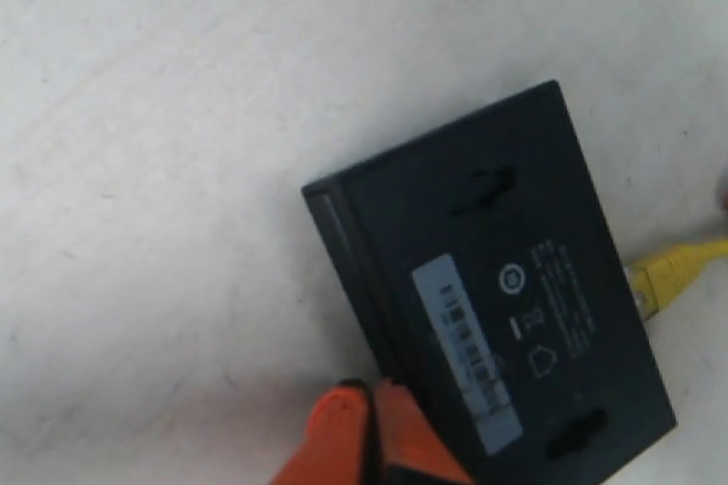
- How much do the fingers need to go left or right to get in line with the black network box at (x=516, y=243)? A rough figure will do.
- right 27 millimeters
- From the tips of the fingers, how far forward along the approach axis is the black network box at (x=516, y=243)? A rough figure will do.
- approx. 10 millimeters
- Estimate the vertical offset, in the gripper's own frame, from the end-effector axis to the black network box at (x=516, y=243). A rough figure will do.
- up 35 millimeters
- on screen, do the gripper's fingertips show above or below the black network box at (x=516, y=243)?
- below
